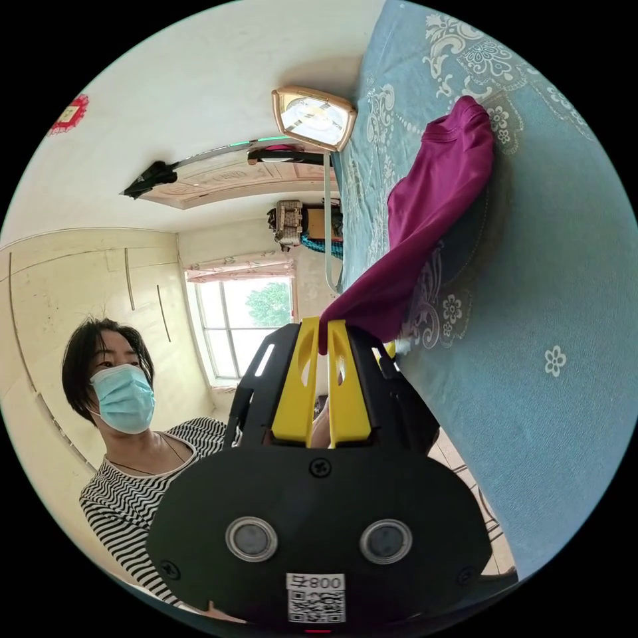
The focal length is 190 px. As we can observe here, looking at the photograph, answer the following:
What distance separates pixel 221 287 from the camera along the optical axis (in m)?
4.12

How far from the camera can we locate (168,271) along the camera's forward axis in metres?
3.36

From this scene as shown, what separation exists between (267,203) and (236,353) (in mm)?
3814

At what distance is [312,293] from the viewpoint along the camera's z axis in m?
4.12

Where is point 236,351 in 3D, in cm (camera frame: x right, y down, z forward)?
(-232.5, 76.4, 478.6)

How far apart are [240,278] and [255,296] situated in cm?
57.7

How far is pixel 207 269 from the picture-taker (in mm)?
3725

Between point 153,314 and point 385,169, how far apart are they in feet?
14.74

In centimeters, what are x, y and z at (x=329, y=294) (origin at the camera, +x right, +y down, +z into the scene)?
(17.4, -64.6, 406.7)

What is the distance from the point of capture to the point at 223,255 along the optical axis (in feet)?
12.12

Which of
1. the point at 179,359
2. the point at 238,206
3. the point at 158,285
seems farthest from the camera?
the point at 179,359

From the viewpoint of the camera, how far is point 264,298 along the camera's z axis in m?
4.22

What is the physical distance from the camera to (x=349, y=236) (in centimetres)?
106.9

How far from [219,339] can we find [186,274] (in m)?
1.94

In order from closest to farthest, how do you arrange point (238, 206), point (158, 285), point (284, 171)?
point (284, 171)
point (238, 206)
point (158, 285)

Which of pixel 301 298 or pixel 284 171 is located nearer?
pixel 284 171

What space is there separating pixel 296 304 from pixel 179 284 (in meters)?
3.04

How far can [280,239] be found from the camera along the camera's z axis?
9.107 feet

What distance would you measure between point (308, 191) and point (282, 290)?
2.29 metres

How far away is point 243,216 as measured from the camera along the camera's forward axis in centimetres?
320.5

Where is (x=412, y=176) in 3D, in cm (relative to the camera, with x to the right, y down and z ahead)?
(20.1, -32.6, 30.5)

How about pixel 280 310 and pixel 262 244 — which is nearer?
pixel 262 244
